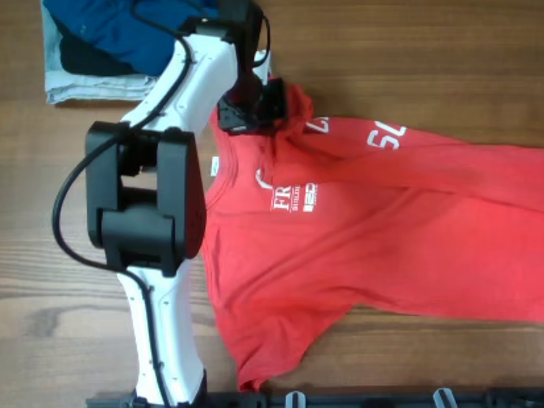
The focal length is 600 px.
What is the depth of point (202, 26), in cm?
68.9
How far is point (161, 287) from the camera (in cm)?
58.3
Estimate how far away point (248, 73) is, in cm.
74.0
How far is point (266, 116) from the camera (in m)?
0.853
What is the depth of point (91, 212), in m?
0.545
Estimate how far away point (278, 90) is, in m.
0.862
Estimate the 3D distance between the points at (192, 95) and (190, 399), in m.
0.338
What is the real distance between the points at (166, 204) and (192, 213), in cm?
2.7
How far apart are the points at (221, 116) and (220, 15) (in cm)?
15.7
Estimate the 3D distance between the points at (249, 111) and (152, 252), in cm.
31.8
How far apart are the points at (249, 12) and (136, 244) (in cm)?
37.2
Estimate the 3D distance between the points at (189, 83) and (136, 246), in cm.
16.9
